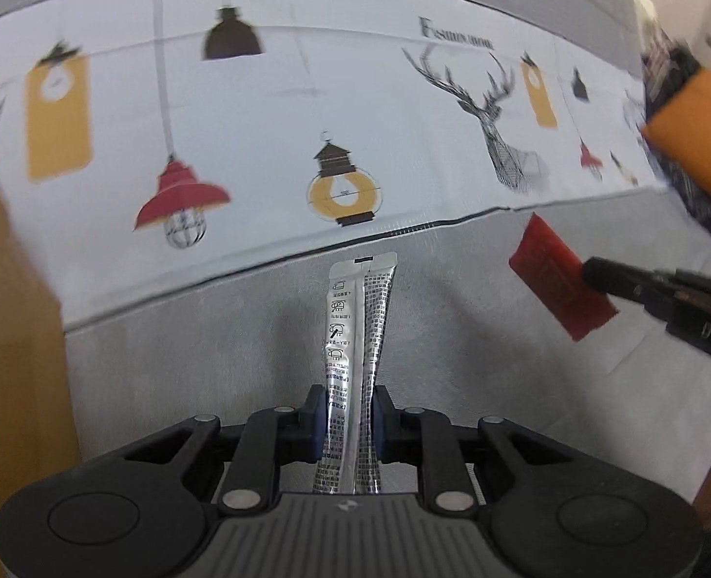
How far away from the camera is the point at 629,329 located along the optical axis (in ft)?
0.997

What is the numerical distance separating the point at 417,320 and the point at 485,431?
181 millimetres

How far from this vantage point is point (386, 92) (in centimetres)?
33.9

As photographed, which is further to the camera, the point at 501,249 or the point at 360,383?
the point at 501,249

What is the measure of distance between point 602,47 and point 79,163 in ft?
3.047

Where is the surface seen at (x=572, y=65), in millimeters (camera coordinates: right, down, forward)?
(410, -429, 497)

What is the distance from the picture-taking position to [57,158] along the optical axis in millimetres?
205

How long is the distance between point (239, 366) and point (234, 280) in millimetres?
68

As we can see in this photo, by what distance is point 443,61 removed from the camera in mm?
374

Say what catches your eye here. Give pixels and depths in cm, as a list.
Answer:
- cloth (273, 103): 28.8 cm
- silver sachet (357, 323): 14.0 cm

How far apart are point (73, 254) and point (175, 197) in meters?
0.097

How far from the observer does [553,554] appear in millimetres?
40

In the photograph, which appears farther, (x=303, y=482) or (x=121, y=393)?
(x=121, y=393)

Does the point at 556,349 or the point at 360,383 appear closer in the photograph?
the point at 360,383

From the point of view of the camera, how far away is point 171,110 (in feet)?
0.820

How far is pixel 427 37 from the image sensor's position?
36.2 cm

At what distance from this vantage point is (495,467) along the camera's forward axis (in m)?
0.074

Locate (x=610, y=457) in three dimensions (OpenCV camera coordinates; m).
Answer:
(0.206, 0.131, 0.213)
